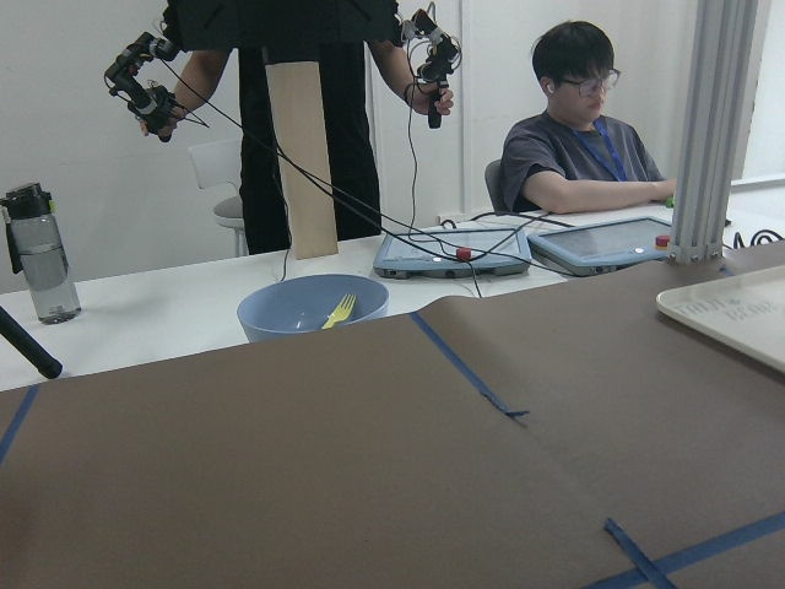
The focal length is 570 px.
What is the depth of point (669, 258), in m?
0.753
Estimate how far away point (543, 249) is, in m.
1.085
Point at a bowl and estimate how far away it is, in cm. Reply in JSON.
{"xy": [296, 306], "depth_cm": 80.2}
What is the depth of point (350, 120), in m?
1.378
